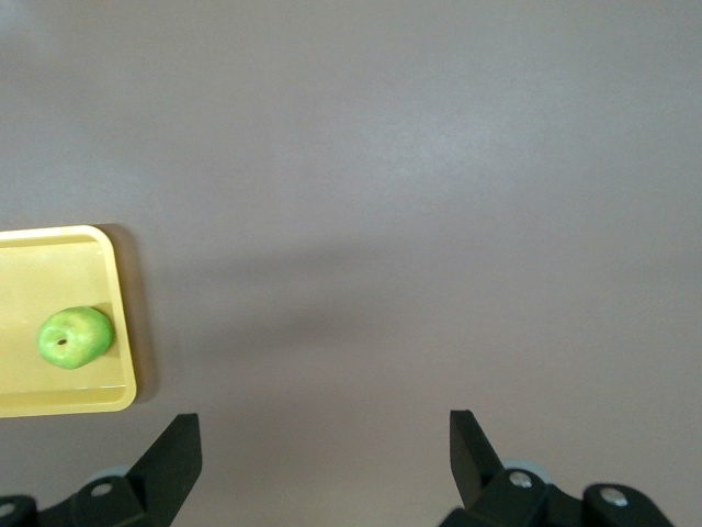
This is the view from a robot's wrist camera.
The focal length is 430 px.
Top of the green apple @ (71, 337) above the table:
7.0 cm
